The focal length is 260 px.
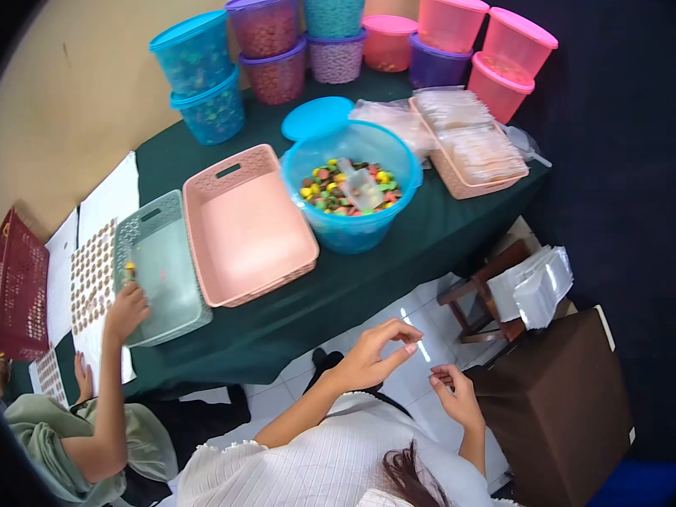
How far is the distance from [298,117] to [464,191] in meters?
0.472

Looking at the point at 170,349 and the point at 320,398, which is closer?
the point at 320,398

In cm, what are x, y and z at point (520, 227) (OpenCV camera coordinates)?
(75.0, -10.4, 87.9)

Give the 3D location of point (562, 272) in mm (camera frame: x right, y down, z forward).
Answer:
(753, 73, 630)

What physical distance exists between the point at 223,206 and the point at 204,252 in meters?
0.120

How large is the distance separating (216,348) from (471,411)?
0.476 m

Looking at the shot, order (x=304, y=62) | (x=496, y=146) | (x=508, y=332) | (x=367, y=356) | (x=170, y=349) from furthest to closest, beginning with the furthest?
(x=508, y=332)
(x=304, y=62)
(x=496, y=146)
(x=170, y=349)
(x=367, y=356)

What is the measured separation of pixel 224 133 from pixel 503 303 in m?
1.003

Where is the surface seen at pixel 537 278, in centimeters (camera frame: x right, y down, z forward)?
(60.7, 8.3, 62.0)

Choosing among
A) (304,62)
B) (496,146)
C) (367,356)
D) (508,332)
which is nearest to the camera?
(367,356)

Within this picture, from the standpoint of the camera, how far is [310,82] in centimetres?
75.1

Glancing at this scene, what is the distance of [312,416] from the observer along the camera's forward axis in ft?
0.942

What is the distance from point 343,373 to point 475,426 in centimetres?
22.7

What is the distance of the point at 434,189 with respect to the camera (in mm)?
577

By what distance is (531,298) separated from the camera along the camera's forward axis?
0.594 meters

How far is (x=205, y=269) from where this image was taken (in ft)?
1.687

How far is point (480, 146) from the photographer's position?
50.4 centimetres

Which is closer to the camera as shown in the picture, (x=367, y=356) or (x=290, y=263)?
(x=367, y=356)

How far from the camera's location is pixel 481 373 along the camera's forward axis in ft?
2.791

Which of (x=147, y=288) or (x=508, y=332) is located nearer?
(x=147, y=288)

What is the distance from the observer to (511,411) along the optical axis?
62.2cm

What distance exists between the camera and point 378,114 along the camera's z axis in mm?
561

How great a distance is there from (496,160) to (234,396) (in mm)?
1431
